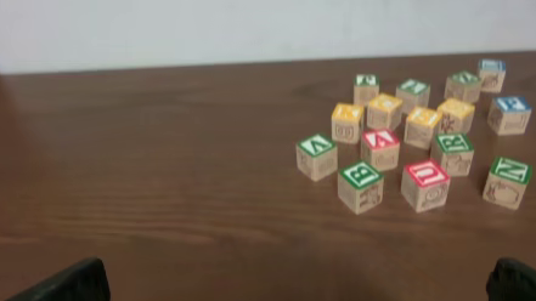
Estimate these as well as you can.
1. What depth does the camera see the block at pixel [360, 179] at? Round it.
34 centimetres
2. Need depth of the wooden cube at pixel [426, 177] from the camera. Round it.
34 centimetres
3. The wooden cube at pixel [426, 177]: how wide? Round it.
4 centimetres
